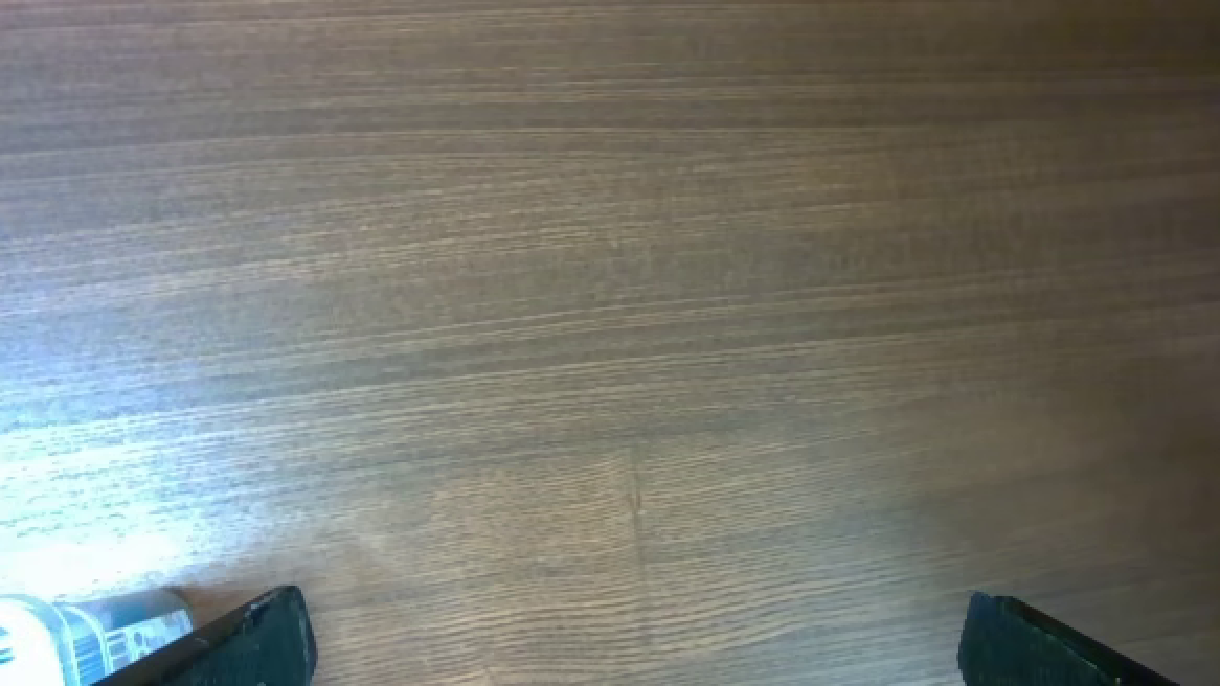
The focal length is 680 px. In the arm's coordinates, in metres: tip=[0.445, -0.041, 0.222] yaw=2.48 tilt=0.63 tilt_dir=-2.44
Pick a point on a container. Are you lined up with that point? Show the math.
Container: at (63, 641)
Where the gripper would land if lowered straight down: (582, 537)
Gap right in the image: about -0.178 m
Gap up in the image: about -0.032 m
Image right, in the arm's axes = (cos(yaw), sin(yaw)) = (cos(2.48), sin(2.48)) = (-0.789, 0.614)
Image up, in the arm's axes = (-sin(yaw), cos(yaw)) = (-0.614, -0.789)
Move = gap right * image right + gap up * image up = -0.178 * (-0.789, 0.614) + (-0.032) * (-0.614, -0.789) = (0.160, -0.084) m
Goal = tip + move = (0.445, -0.041) + (0.160, -0.084) = (0.605, -0.125) m
Length of the move = sqrt(0.160^2 + (-0.084)^2) = 0.181 m
Lined up (within 0.02 m)? 0.181 >= 0.02, so no
